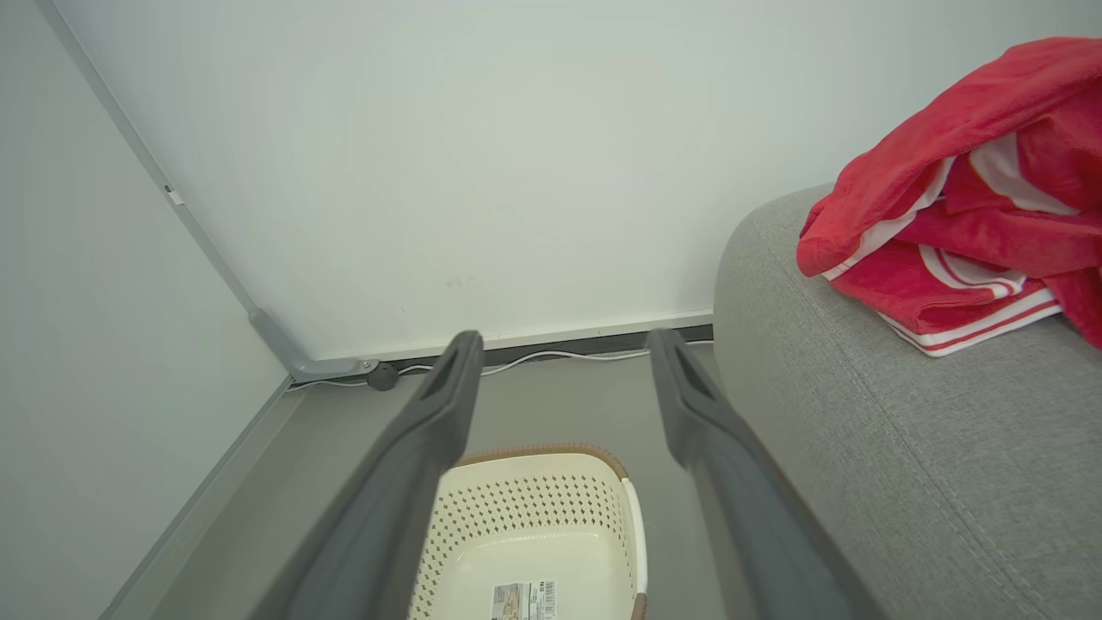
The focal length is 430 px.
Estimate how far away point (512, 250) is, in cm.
68.1
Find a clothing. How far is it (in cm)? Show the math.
Pixel: (938, 215)
Opposite edges: (948, 89), (948, 352)
Span in pixels = 352 − 89 = 263 px
Physical span ≈ 14.8 cm
Distance = focal length × physical span ÷ span in pixels = 430 × 14.8 ÷ 263 = 24.2 cm
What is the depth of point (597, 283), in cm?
70.0
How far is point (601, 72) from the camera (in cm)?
52.6
